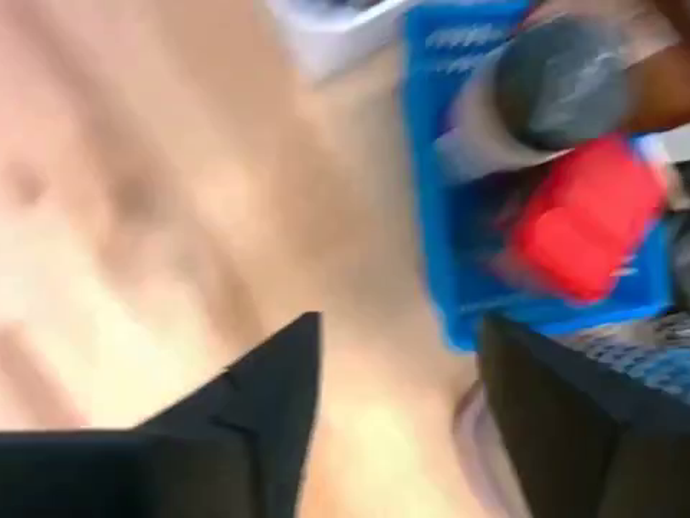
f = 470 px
<question>What distance separates pixel x=187, y=141 from the camera? (Unit: cm)</question>
<answer>24.1 centimeters.</answer>
<question>Pick the farther one: pixel x=217, y=196 or pixel x=529, y=410.</question>
<answer>Pixel x=217, y=196.</answer>
<question>What's the depth of pixel x=564, y=432 in this frame? (Unit: cm)</question>
<answer>6.9 centimeters.</answer>
<question>Say which is more distant from the camera: pixel x=631, y=386 or pixel x=466, y=209.</question>
<answer>Pixel x=466, y=209.</answer>
<question>Could you tell me how far apart pixel x=466, y=209 and pixel x=529, y=410 really are? (Unit: cm)</question>
<answer>16.6 centimeters.</answer>
